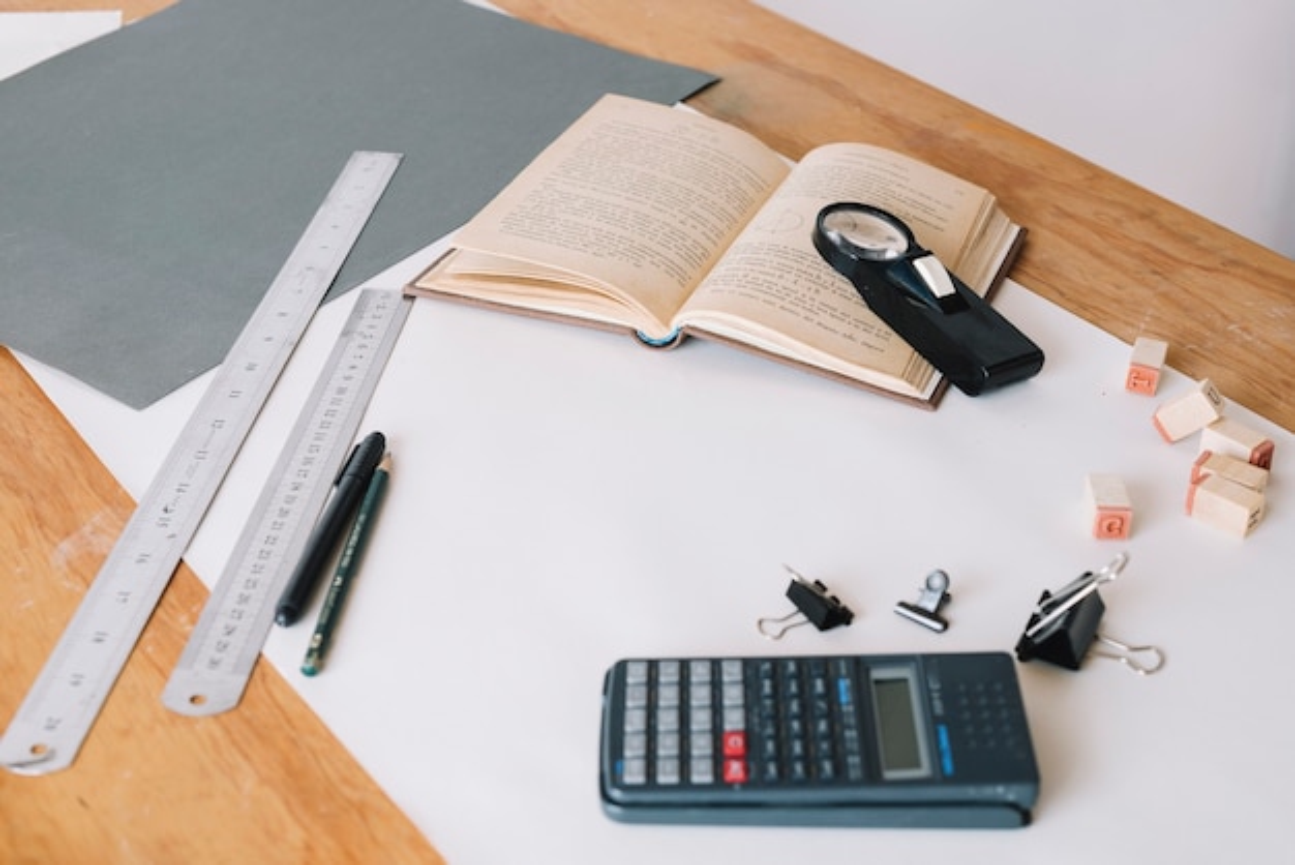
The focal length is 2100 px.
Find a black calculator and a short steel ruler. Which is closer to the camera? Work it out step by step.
Black calculator: at (820, 743), depth ~ 79.2 cm
Short steel ruler: at (286, 514), depth ~ 90.2 cm
Comparison: 79.2 < 90.2
Answer: black calculator
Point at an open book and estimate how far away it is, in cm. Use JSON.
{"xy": [716, 241], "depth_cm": 101.4}
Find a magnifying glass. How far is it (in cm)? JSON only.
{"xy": [923, 299], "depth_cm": 96.1}
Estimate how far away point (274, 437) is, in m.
0.944
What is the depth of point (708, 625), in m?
0.850
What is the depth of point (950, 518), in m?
0.891
